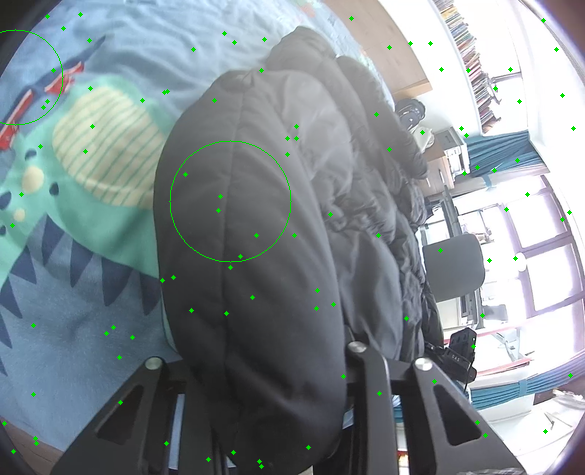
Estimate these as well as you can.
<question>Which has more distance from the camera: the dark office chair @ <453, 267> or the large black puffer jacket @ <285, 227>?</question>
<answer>The dark office chair</answer>
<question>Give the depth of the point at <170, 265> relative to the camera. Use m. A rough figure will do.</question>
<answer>0.07m</answer>
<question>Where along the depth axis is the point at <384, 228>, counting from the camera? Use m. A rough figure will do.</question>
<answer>0.24m</answer>
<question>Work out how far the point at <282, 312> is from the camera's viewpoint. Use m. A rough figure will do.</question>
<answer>0.06m</answer>
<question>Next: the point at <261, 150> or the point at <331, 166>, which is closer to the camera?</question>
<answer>The point at <261, 150></answer>
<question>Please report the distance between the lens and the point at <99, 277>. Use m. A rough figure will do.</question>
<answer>0.09m</answer>
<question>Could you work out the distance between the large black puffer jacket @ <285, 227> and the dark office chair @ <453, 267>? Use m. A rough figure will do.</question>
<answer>1.54m</answer>
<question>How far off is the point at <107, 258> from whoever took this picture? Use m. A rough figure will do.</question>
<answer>0.09m</answer>
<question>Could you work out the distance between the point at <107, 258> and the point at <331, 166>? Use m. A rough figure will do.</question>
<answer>0.18m</answer>
